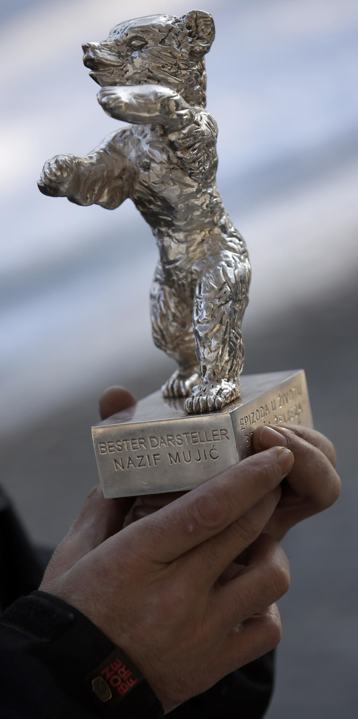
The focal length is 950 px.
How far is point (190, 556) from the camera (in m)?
0.41
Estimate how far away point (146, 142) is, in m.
0.45
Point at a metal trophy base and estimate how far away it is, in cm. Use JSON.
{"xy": [191, 439], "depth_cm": 43.1}
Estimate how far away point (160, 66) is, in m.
0.45
